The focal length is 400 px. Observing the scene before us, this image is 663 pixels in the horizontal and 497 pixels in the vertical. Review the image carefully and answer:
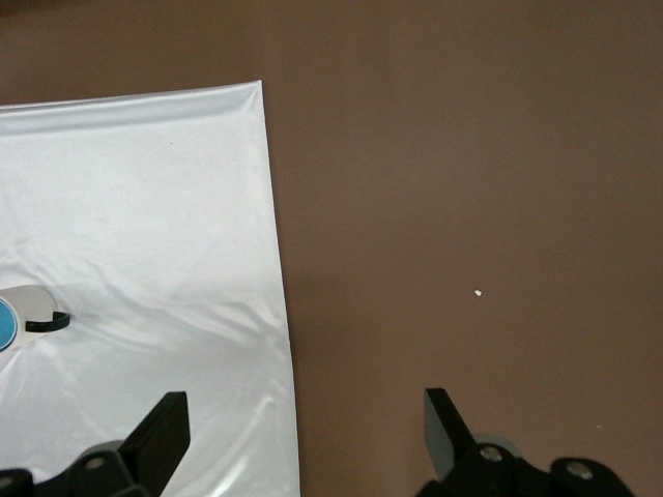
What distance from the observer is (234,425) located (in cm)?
64.6

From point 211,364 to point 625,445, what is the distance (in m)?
0.679

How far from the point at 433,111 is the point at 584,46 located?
0.800ft

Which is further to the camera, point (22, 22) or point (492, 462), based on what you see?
point (22, 22)

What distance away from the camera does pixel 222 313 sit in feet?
2.081

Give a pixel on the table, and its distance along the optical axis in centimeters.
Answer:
(466, 155), 61.0 centimeters

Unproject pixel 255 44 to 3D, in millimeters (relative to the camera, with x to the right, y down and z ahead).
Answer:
(-119, -312, 602)

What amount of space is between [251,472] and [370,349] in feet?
0.928

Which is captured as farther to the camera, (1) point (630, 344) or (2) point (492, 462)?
(1) point (630, 344)

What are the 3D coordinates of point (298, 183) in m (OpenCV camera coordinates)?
(-0.054, -0.102, 0.618)

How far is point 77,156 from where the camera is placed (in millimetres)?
618

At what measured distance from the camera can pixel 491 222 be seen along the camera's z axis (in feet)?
2.025

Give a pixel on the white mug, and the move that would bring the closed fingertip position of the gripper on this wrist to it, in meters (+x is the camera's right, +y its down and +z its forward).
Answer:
(33, 307), offset (-0.433, 0.024, 0.422)

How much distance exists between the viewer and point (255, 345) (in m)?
0.636

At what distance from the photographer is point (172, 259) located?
2.066ft

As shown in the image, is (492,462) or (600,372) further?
(600,372)

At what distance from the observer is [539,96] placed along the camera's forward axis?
601 mm

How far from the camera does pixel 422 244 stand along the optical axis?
0.622m

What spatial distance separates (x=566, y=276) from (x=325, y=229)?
15.06 inches

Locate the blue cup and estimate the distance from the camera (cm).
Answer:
[5,323], 54.3 cm
